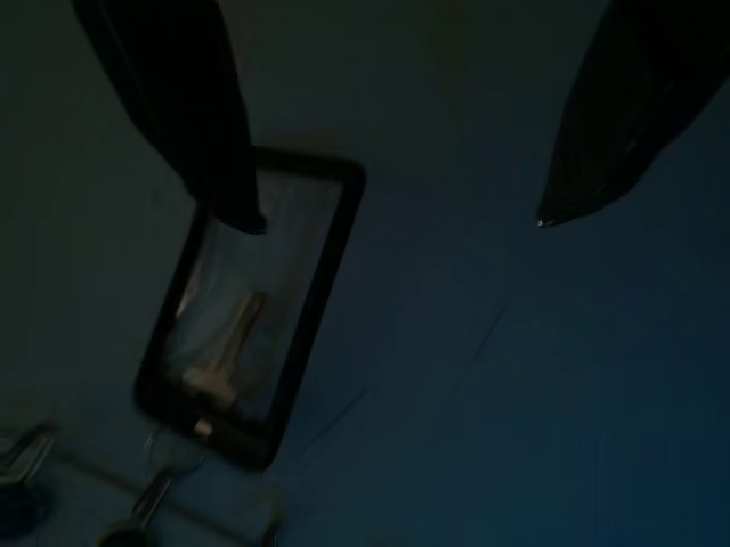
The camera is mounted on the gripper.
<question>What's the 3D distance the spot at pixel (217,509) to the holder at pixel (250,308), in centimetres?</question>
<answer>7.0 cm</answer>
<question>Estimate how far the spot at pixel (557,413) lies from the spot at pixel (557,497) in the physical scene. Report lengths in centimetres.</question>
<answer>2.8 cm</answer>
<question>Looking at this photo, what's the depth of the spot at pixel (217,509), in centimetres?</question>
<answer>15.3 cm</answer>
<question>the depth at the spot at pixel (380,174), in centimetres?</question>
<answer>15.9 cm</answer>
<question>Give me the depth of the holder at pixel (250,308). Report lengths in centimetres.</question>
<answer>15.7 cm</answer>
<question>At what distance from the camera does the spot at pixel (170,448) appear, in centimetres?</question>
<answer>15.4 cm</answer>
